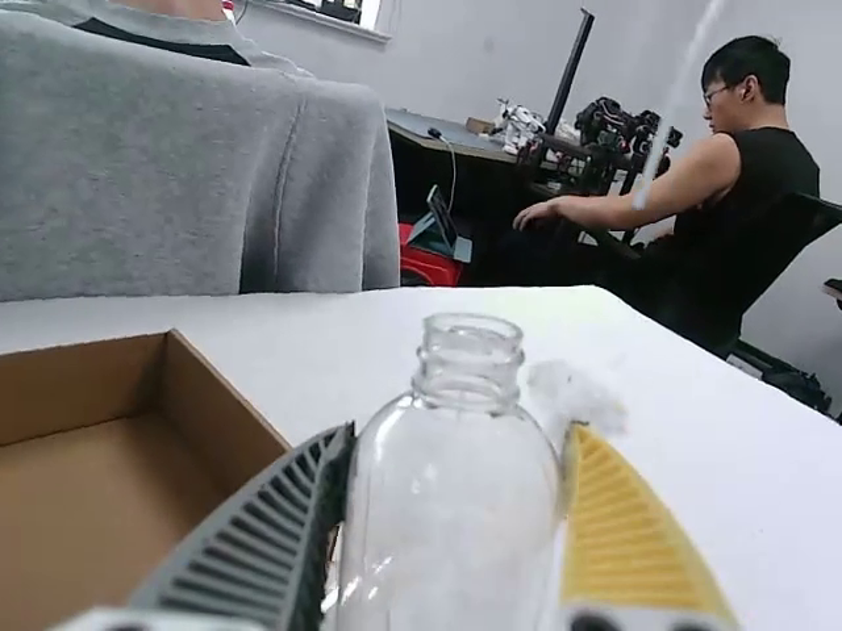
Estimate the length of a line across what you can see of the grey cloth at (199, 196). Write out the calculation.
Real size ≈ 17.1 cm
Endpoints: (199, 59), (199, 293)
Size in the image = 293 - 59 = 234 px
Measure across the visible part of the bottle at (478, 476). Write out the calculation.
Real size ≈ 3.9 cm
Endpoints: (350, 469), (559, 481)
Size in the image = √((559 - 350)² + (481 - 469)²) = 209 px
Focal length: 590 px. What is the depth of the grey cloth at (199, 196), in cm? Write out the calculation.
Distance = focal length × real size / size in the image = 590 × 17.1 / 234 = 43.1 cm
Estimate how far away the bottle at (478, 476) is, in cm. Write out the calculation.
Distance = focal length × real size / size in the image = 590 × 3.9 / 209 = 11.0 cm
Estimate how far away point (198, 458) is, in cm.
30.7
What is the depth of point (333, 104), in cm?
49.6
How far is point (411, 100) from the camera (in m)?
2.595
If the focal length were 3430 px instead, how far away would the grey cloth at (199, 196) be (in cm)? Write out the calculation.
Distance = focal length × real size / size in the image = 3430 × 17.1 / 234 = 250.7 cm
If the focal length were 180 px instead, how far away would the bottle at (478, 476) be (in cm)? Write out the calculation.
Distance = focal length × real size / size in the image = 180 × 3.9 / 209 = 3.4 cm
